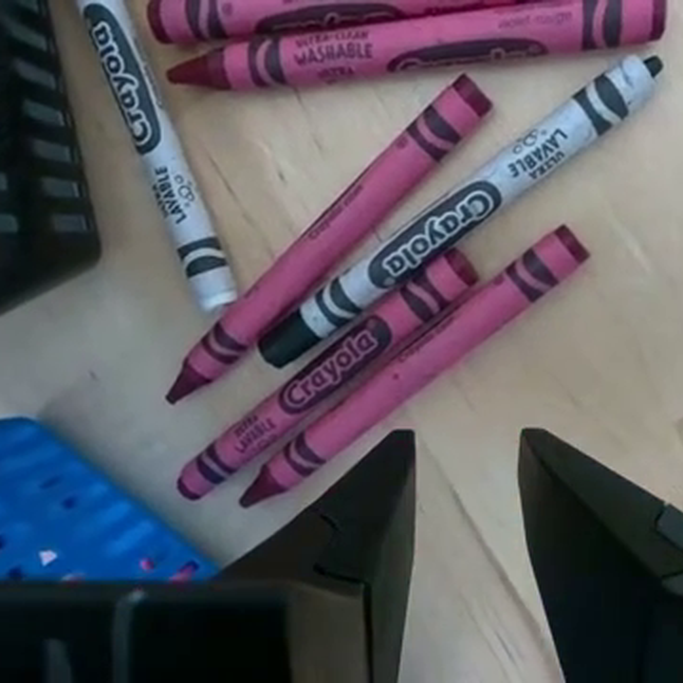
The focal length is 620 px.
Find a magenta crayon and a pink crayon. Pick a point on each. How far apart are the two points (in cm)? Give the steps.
Magenta crayon: pixel (425, 296), depth ≈ 11.8 cm
Pink crayon: pixel (547, 264), depth ≈ 11.2 cm
Gap in the image plane ≈ 2.3 cm
Depth gap = 11.8 - 11.2 = 0.6 cm
Distance = sqrt(gap in the image plane^2 + depth gap^2) = sqrt(2.3^2 + 0.6^2) = 2.4 cm
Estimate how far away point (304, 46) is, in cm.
11.2
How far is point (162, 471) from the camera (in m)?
0.14
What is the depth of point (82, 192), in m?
0.13
